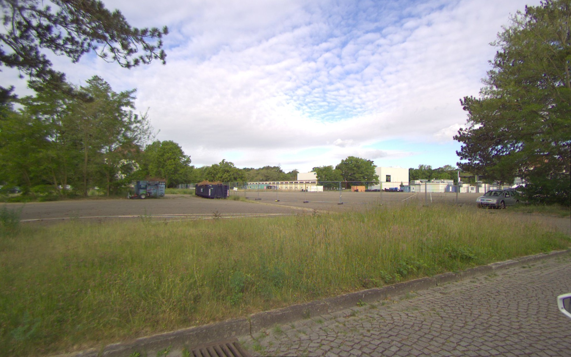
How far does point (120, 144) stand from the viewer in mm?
25220

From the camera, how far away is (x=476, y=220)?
6.88m

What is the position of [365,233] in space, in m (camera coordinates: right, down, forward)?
(1.76, 1.14, 6.60)

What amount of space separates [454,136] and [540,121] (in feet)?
35.8

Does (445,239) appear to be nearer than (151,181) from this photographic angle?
Yes

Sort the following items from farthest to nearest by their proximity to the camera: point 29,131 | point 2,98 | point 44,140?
point 44,140 → point 29,131 → point 2,98

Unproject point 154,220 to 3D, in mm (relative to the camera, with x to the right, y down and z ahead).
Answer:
(-4135, 1195, 9084)

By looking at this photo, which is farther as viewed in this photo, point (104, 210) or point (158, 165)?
point (158, 165)

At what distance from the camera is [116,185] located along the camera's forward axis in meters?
27.9

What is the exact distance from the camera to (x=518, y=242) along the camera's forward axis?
23.7 feet

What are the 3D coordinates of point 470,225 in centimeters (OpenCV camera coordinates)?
(481, 114, 772)

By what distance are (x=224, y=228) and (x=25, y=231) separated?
4472mm

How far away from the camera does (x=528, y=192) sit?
2134 cm

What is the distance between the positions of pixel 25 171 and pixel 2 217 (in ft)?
76.4

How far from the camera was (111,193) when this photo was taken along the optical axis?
27096 mm

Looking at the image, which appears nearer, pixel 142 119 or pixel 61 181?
pixel 61 181

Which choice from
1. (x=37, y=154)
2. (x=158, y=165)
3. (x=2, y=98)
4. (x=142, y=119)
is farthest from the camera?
(x=158, y=165)

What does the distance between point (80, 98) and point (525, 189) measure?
26.9 metres

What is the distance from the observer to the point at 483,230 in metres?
7.48

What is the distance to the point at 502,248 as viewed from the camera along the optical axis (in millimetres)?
6896

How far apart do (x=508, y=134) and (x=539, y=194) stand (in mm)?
6421

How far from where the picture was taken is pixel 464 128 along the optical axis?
90.6ft

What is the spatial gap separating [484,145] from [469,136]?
374cm
